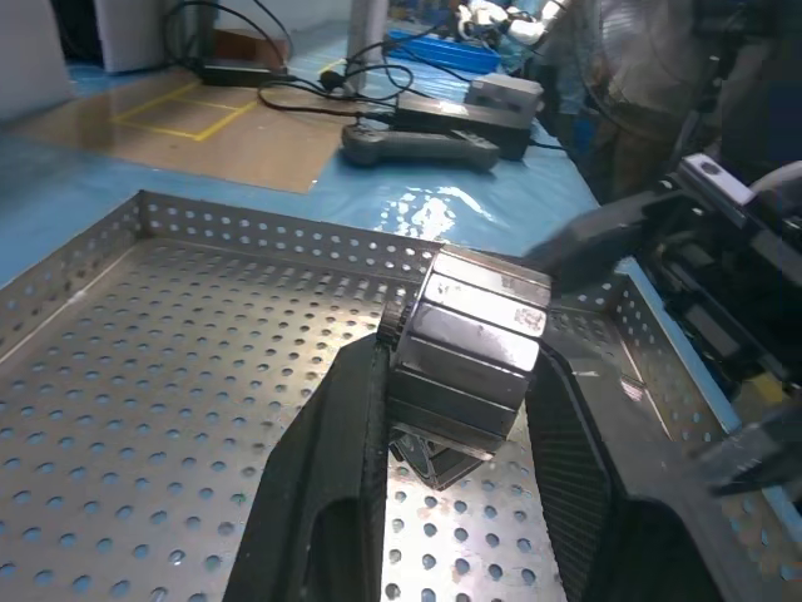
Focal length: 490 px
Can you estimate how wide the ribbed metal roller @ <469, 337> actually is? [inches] ~0.9 inches
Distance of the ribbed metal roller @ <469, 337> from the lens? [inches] ~3.4 inches
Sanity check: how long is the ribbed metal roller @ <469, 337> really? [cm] ~4.9 centimetres
